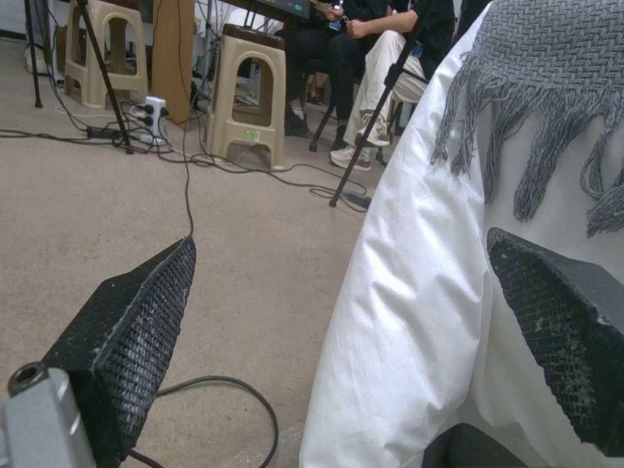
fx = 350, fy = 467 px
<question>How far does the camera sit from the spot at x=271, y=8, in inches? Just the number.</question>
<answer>74.6</answer>
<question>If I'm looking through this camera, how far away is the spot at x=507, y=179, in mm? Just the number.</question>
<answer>351</answer>
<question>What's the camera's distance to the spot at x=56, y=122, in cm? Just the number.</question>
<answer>154.5</answer>
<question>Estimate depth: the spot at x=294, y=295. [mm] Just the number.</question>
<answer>946</answer>
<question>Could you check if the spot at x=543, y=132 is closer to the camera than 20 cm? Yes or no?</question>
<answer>no</answer>
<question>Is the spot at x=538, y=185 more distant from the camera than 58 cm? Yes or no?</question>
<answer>no</answer>
